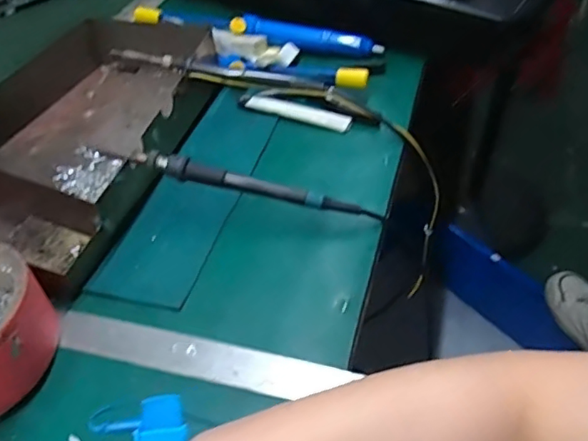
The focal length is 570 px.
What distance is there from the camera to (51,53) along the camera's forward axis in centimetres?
61.6

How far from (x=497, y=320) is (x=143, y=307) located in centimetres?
99.7

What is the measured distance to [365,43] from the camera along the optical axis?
2.249 ft

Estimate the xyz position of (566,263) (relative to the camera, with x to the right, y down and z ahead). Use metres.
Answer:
(0.678, 0.108, 1.403)

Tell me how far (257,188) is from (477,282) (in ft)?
2.913

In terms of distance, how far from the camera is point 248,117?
608 millimetres

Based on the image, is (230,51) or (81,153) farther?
(230,51)

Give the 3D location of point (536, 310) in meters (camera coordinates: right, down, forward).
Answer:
(0.486, 0.180, 1.130)

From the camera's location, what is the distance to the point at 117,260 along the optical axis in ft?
1.575

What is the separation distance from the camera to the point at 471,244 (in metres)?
1.207

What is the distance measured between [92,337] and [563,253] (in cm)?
128.4

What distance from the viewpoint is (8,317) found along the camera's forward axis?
0.363m

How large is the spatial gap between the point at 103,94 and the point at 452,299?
93.3 cm

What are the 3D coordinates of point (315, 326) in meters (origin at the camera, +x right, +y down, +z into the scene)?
(0.016, 0.079, 0.423)

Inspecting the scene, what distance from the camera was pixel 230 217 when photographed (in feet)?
1.613

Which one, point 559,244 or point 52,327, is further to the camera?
point 559,244

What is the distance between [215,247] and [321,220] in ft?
0.303

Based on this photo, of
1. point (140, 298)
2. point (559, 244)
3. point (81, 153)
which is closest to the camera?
point (140, 298)

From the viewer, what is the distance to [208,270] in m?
0.461

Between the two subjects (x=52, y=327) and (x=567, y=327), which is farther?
(x=567, y=327)

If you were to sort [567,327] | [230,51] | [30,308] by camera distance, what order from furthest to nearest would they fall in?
[567,327]
[230,51]
[30,308]

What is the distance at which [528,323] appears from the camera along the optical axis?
46.14 inches
